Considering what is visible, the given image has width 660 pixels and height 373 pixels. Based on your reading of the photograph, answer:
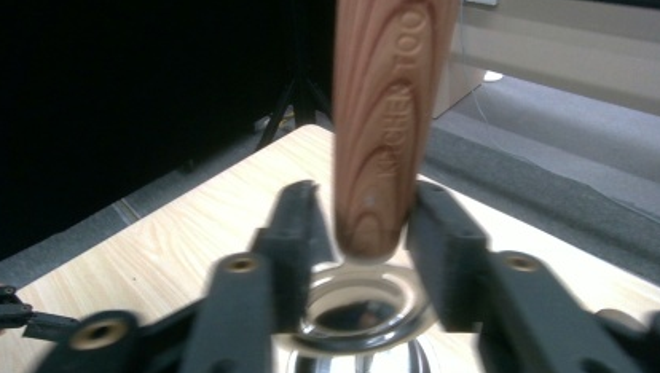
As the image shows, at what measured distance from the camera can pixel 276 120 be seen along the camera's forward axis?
1550 millimetres

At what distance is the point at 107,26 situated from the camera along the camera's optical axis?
961mm

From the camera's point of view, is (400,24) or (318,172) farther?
(318,172)

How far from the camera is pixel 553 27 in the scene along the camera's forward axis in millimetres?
1300

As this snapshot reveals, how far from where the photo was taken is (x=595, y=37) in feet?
4.048

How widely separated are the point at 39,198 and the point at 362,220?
132.9cm

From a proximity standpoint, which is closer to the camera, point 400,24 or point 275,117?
point 400,24

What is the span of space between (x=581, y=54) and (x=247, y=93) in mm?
1294

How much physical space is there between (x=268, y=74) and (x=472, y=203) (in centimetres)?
117.9

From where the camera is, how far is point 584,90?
4.423 ft

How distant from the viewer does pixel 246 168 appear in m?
0.571

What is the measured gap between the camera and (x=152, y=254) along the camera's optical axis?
0.449 metres

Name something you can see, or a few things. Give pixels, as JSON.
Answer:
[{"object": "shiny metal ring", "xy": [359, 300]}]

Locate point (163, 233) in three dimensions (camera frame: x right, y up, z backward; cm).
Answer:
(-22.9, -6.5, -47.4)

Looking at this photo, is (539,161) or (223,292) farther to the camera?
(539,161)

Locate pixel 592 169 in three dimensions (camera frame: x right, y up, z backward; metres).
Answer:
(1.171, 0.075, -1.538)

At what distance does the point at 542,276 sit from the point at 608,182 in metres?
1.818

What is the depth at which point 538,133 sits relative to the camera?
1.752 metres
